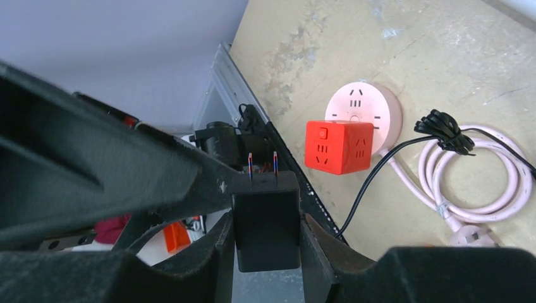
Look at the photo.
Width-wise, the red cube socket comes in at 81 mm.
